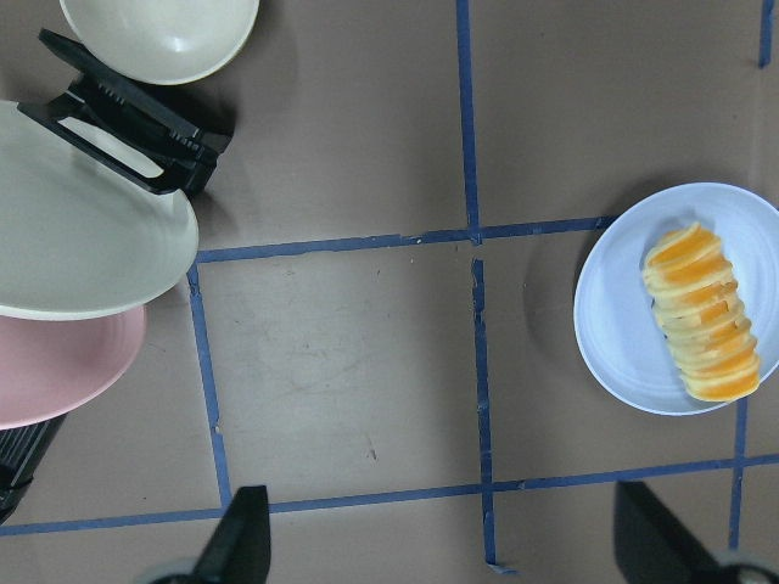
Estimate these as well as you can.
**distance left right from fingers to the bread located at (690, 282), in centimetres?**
22.1 right

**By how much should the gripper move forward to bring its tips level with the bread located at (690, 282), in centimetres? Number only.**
29.4

